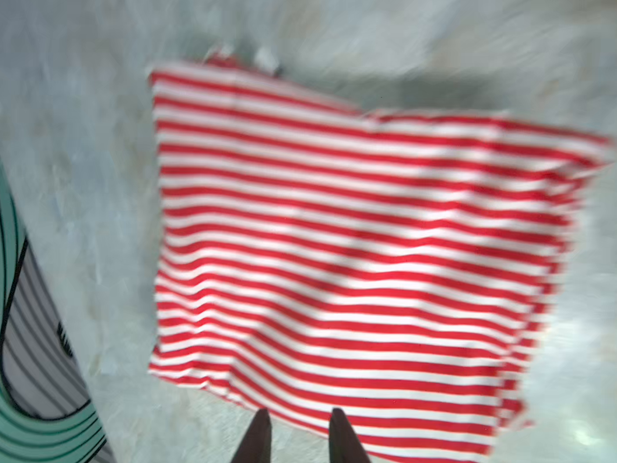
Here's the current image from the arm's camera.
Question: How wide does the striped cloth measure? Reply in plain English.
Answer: It measures about 23.6 cm.

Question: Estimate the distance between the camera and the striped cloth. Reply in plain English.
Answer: I'd estimate 16.8 cm.

